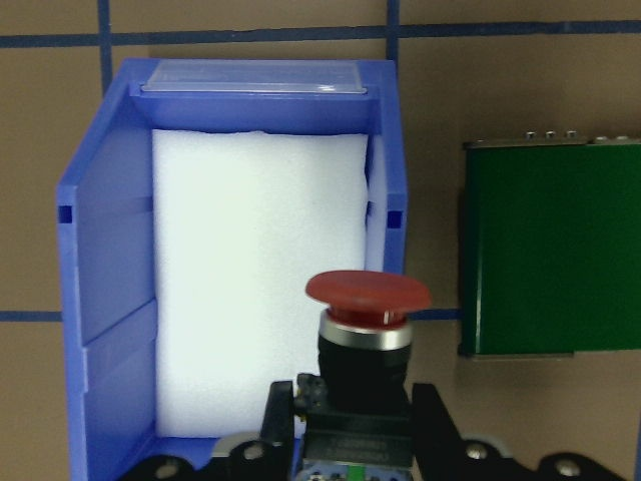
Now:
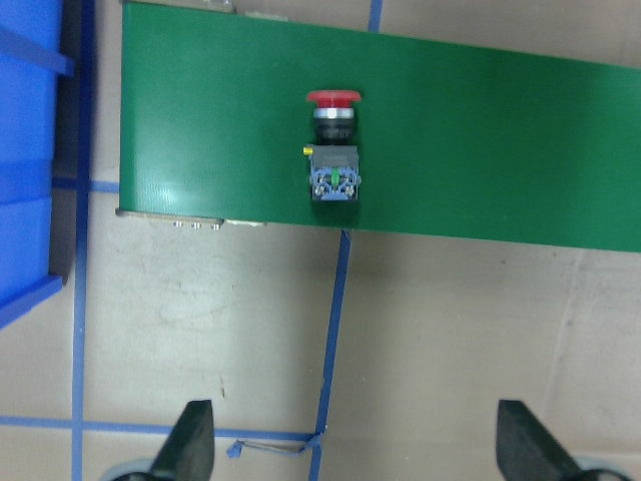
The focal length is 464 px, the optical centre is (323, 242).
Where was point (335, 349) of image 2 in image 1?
out of view
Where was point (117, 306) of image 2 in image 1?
hidden
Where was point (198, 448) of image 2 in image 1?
on the gripper
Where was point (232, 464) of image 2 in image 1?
out of view
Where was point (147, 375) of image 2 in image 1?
out of view
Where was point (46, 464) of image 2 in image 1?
out of view
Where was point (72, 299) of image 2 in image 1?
hidden
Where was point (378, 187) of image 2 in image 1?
out of view
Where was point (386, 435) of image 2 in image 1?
out of view
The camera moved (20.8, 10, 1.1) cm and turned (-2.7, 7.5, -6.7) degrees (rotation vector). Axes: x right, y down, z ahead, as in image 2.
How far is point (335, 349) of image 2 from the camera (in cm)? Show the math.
Match in image 1: out of view, so can't triangulate
Depth: about 46.4 cm
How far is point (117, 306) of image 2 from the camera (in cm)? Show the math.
Match in image 1: hidden, so can't triangulate
Depth: about 43.6 cm
